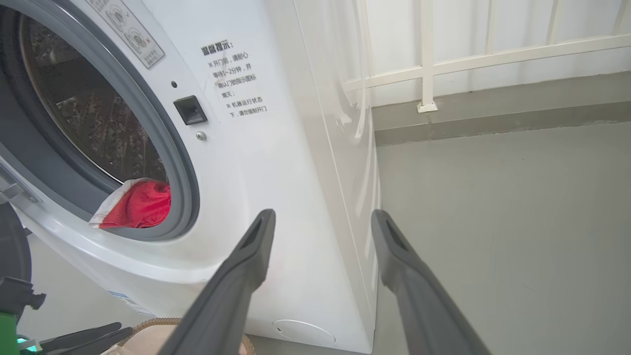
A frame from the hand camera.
Q: Quick check: how far is pixel (312, 31) from pixel (336, 201)? Report lengths in cm. Leave out the unit.
A: 15
Q: What's the z-distance of pixel (144, 164) from the camera? Report lengths in cm. Leave out the unit.
A: 55
Q: Estimate depth: pixel (312, 31). Report lengths in cm. Leave out the unit.
A: 19
Q: I want to know how far pixel (53, 130) is from the camera. Report lengths in cm. Leave out the unit.
A: 37
